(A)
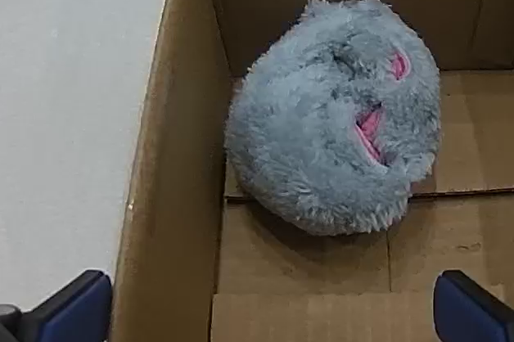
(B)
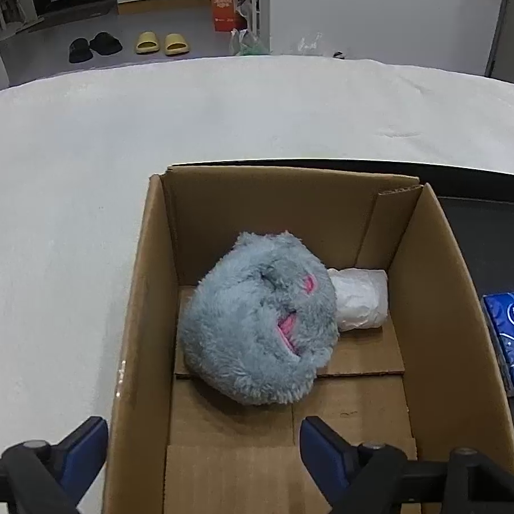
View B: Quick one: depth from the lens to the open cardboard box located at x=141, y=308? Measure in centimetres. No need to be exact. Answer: around 17 centimetres
